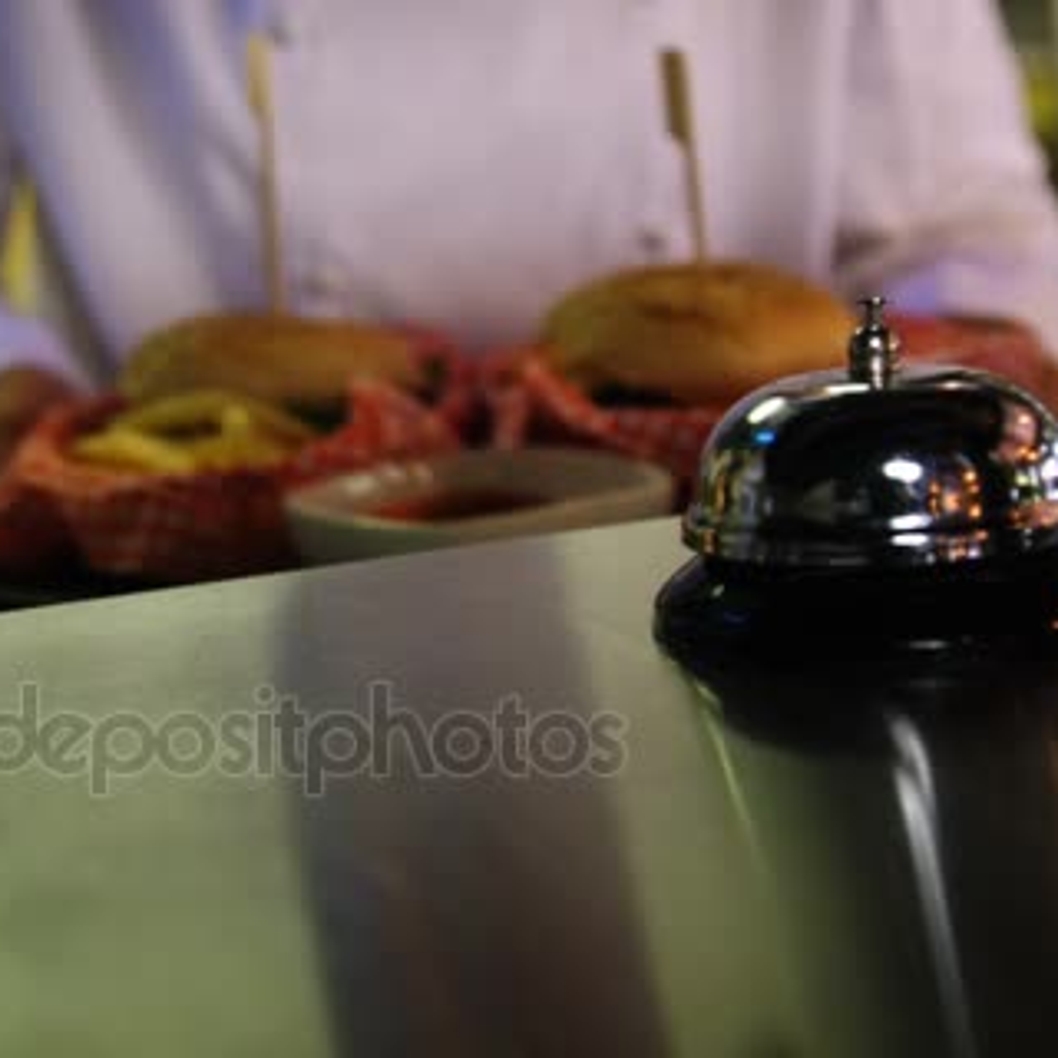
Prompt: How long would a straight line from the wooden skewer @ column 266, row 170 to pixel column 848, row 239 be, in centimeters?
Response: 32.8

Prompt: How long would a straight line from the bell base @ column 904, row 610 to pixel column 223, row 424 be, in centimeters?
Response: 44.0

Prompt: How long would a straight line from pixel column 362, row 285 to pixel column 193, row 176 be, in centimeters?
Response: 8.6

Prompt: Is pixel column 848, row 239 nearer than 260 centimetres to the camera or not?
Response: Yes.

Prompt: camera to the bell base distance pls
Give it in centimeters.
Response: 54.8

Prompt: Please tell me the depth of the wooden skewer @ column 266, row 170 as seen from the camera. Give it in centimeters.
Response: 101.5

